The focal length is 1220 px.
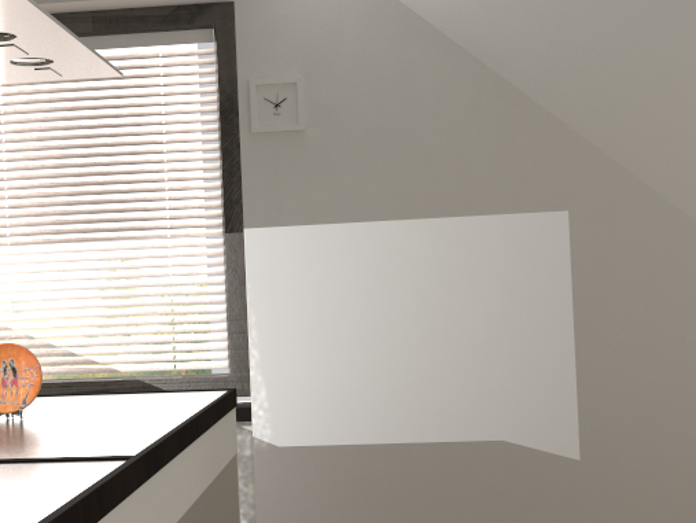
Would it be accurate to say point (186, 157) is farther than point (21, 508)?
Yes

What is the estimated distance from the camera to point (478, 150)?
4.18 metres

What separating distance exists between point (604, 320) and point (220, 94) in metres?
1.59

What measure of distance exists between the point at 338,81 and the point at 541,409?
4.29ft

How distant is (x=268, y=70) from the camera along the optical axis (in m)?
4.20

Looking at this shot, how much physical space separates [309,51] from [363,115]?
0.94 feet

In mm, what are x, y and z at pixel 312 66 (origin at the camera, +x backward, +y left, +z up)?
(-4201, 124, 660)

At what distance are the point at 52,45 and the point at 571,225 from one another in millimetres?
2071

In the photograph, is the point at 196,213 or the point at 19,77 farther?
the point at 196,213

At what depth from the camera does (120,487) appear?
2011 millimetres

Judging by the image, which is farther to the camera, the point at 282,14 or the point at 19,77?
the point at 282,14

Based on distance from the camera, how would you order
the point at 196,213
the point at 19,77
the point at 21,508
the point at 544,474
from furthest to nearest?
the point at 196,213, the point at 544,474, the point at 19,77, the point at 21,508

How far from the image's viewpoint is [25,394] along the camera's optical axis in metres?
3.01

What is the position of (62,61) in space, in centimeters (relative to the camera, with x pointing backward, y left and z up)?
(-285, 67, 47)

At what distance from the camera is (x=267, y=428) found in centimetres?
418

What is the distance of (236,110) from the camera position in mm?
4471

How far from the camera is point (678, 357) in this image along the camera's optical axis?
4.15 metres

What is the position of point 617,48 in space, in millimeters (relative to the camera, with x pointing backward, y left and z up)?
(-4174, -885, 699)

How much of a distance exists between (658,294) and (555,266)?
1.15ft

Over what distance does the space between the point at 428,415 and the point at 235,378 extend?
29.7 inches

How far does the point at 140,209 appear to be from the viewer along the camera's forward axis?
4.51 m

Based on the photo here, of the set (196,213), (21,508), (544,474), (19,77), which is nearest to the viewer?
(21,508)

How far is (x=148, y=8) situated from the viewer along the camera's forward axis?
4489 mm
